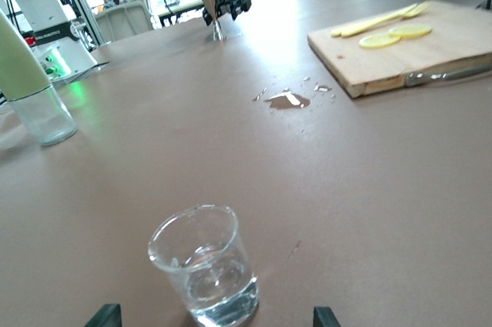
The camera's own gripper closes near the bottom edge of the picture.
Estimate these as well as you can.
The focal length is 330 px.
> What is the distance that the fingertips are from the cup?
2.5 cm.
